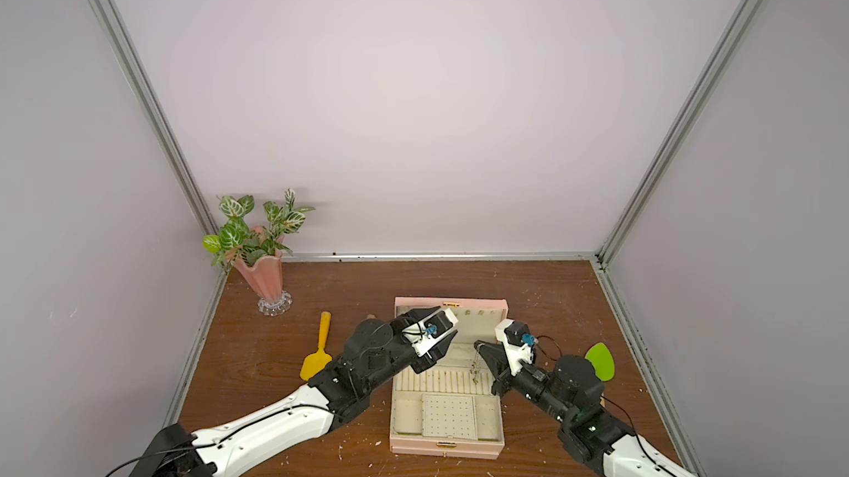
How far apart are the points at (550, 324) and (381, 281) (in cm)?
49.1
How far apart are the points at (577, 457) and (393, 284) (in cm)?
70.9
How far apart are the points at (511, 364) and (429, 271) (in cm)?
58.0
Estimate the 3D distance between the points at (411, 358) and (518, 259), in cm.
70.6
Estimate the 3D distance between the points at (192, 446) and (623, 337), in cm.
103.7
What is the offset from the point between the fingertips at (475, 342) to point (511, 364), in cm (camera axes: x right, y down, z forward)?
4.0, 2.7, -9.2
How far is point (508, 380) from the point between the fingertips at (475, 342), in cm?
10.8
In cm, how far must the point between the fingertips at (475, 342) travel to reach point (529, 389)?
13.6
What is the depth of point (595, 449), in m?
0.573
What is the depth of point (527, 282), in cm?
118.1
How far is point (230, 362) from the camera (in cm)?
101.8
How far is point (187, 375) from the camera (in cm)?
103.9
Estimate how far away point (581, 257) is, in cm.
126.3
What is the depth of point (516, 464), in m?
0.848
